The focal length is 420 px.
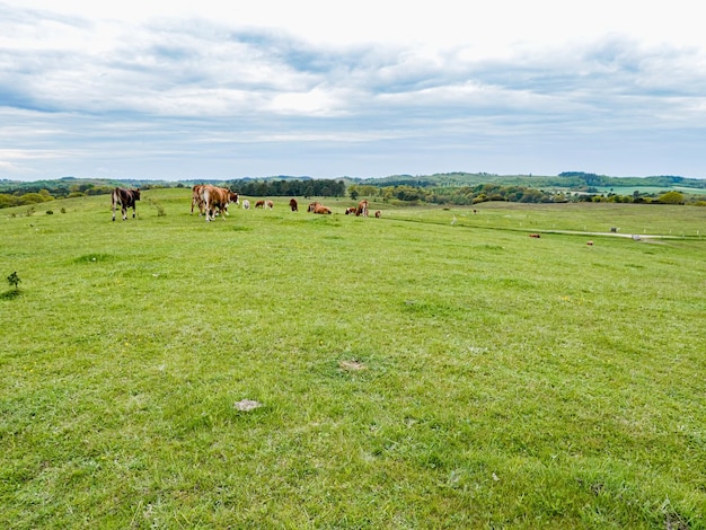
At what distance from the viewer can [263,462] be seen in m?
4.69

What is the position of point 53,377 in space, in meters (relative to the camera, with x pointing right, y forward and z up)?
(-4.53, 6.35, -1.70)

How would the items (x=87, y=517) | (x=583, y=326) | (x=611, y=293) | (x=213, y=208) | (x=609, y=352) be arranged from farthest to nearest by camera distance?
(x=213, y=208), (x=611, y=293), (x=583, y=326), (x=609, y=352), (x=87, y=517)

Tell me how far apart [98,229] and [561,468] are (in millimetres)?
25149

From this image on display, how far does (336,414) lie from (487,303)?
6.73m

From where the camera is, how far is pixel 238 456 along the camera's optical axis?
4773 millimetres

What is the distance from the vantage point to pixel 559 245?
32.5 meters

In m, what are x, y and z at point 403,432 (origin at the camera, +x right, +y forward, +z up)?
(0.63, 5.29, -2.11)

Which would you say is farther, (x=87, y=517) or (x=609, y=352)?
(x=609, y=352)

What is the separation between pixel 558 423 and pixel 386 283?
7497 millimetres

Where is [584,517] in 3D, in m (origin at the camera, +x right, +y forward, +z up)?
(2.23, 4.05, -2.43)

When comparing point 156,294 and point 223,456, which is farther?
point 156,294

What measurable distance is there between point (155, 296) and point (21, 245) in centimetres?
1173

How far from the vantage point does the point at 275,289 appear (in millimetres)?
11430

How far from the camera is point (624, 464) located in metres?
4.83

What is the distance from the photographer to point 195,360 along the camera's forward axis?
7.00m

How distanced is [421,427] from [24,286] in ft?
36.3

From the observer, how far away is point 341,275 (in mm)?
13375

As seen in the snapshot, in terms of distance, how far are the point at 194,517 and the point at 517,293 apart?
1065 centimetres

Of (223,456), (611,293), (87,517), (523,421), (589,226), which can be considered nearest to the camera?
(87,517)

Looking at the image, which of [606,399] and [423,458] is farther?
[606,399]

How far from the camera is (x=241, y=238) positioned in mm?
19828

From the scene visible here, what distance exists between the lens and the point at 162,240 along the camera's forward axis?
741 inches
